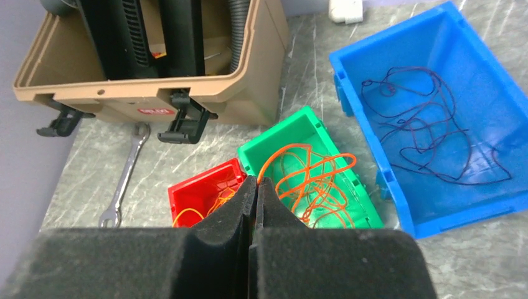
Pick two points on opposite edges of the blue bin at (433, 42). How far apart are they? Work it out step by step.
Actual size ≈ 24.2 cm
Opposite edges: (399, 24), (486, 219)
Apparent size = √((486 − 399)² + (219 − 24)²) = 214 px
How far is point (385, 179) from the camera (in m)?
0.278
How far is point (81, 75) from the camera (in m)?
0.547
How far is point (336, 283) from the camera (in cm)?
2.9
